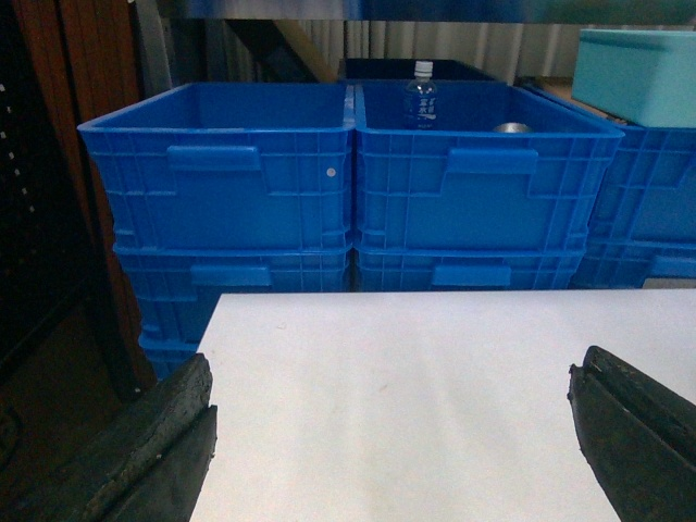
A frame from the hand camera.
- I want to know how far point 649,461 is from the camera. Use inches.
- Maybe 3.0 in.
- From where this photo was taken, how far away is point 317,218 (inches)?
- It's 21.7 in away.
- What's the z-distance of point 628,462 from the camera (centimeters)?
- Maybe 8.2 cm.
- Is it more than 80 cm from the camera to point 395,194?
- no
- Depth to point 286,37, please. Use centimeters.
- I'd say 122.9 cm.
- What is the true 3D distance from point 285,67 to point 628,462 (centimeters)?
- Straight line: 136.9 cm.
